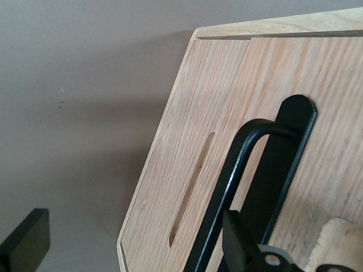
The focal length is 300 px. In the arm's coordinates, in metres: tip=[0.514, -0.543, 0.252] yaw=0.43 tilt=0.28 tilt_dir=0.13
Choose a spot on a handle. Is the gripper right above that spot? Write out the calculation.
Handle: pixel (245, 201)
Where the gripper would land: (96, 100)
Gap right in the image ~ 0.076 m
Gap up in the image ~ -0.019 m
Image right, in the arm's axes = (cos(yaw), sin(yaw)) = (cos(0.43), sin(0.43)) = (0.909, 0.417)
Image up, in the arm's axes = (-sin(yaw), cos(yaw)) = (-0.417, 0.909)
Move = gap right * image right + gap up * image up = 0.076 * (0.909, 0.417) + (-0.019) * (-0.417, 0.909) = (0.077, 0.014) m
Target = tip + move = (0.514, -0.543) + (0.077, 0.014) = (0.591, -0.529) m
Distance to move = sqrt(0.077**2 + 0.014**2) = 0.078 m
Lined up (within 0.02 m)? 0.078 >= 0.02, so no
